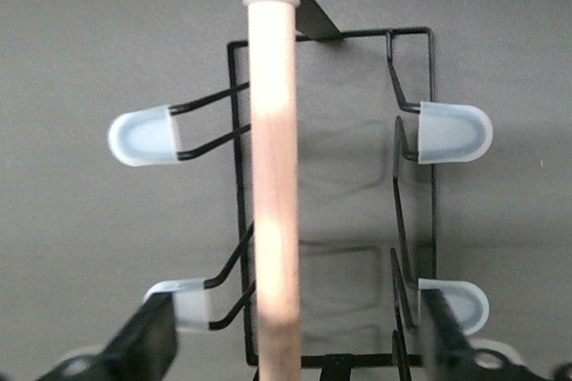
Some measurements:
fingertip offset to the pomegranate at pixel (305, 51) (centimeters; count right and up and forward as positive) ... no pomegranate in this image
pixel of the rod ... (274, 168)
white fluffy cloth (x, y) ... can't see any white fluffy cloth
